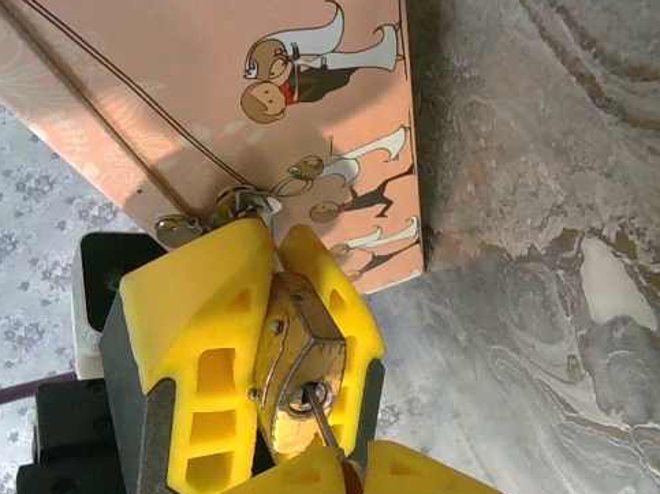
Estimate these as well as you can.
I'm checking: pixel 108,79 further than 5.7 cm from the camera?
yes
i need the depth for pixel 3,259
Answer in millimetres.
Estimated at 653 mm.
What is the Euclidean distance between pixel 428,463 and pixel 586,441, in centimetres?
About 6.8 cm apart.
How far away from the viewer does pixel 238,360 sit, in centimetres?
Around 10.8 cm.
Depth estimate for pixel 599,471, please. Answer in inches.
Its depth is about 4.9 in.
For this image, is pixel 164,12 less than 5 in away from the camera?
yes
